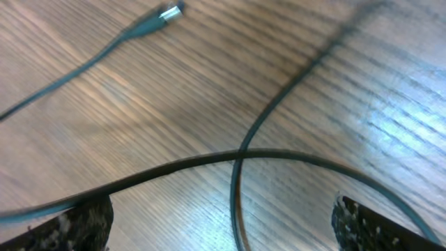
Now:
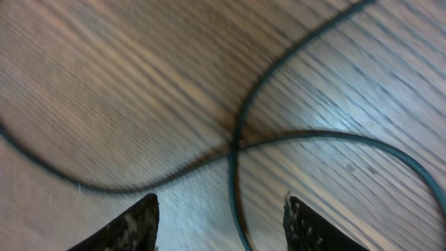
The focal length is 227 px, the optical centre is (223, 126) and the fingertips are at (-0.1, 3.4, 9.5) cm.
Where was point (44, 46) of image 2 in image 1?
[86, 110]
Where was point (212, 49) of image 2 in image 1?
[207, 109]
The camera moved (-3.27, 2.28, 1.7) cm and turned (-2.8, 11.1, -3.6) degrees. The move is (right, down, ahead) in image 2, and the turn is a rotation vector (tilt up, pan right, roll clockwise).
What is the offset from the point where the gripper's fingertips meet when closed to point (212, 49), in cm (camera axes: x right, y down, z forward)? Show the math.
Match in image 1: (207, 109)
Lens distortion: small
Corrected for the turn = (207, 109) rotated by (2.8, -11.1, 3.6) degrees = (163, 95)
Parallax in x = 163 − 212 = -49 px
Pixels from centre = 163 − 223 = -60 px
Depth = (focal length × move right − pixels from centre × move ahead) ÷ parallax = (227 × (-3.27) − (-60) × 1.7) ÷ (-49) = (-742.29 − (-102)) ÷ (-49) = -640.29 ÷ (-49) = 13.1 cm
Right of the camera = (x − centre x) × depth ÷ focal length = (212 − 223) × 13.1 ÷ 227 = -0.6 cm
Down from the camera = (y − centre y) × depth ÷ focal length = (49 − 126) × 13.1 ÷ 227 = -4.4 cm
Offset = (right, down, depth) − fingertips = (-0.6, -4.4, 13.1) − (-0.1, 3.4, 9.5) = (-0.5, -7.8, 3.6) cm
Between the fingers? no
